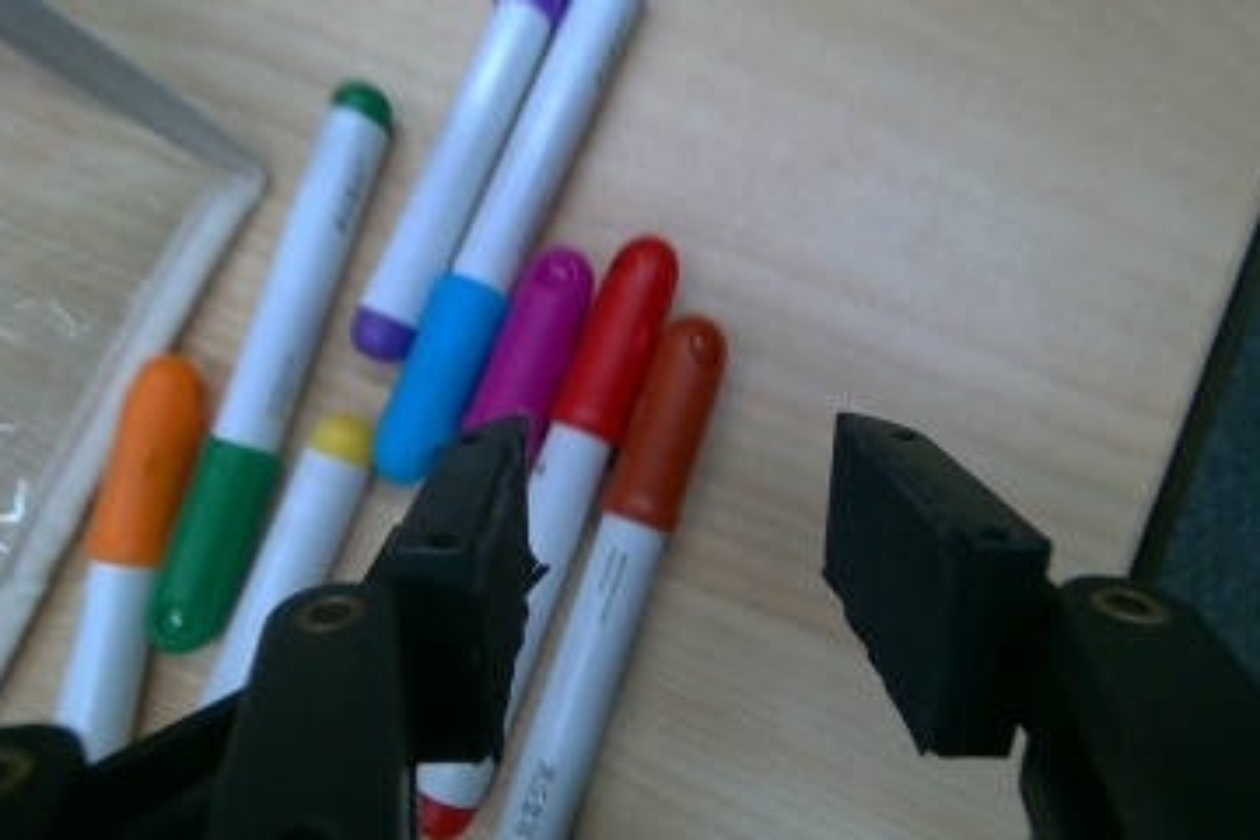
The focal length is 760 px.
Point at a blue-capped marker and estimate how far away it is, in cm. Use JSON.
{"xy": [446, 369], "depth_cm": 16.6}
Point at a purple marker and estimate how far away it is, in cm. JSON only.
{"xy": [530, 344], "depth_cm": 16.6}
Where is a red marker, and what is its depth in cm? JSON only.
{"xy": [617, 376], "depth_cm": 16.5}
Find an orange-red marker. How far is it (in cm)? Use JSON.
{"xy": [663, 428], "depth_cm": 16.4}
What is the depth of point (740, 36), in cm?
18.9
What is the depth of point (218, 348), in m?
0.18
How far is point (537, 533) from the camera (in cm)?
16.3
